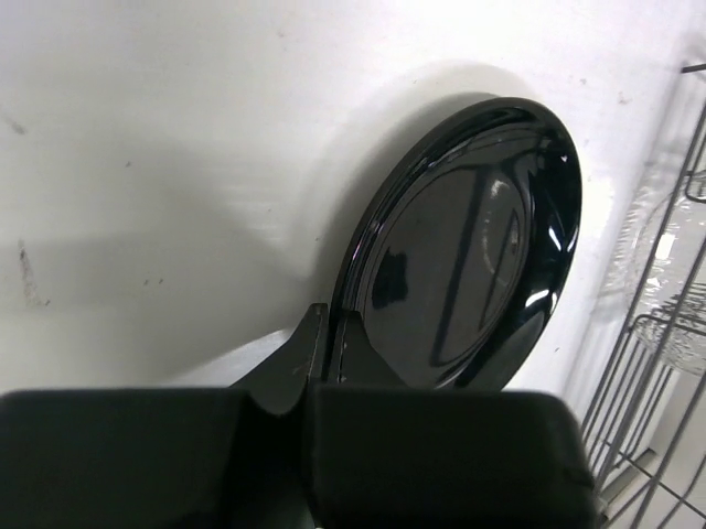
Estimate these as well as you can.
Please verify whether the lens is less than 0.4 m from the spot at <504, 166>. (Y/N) Y
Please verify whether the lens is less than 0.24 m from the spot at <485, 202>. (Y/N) Y
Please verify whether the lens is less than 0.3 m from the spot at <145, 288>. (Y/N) Y
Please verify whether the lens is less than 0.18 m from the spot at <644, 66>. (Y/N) N
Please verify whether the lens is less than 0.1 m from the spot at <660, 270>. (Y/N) N
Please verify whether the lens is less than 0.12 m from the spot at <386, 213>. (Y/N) N
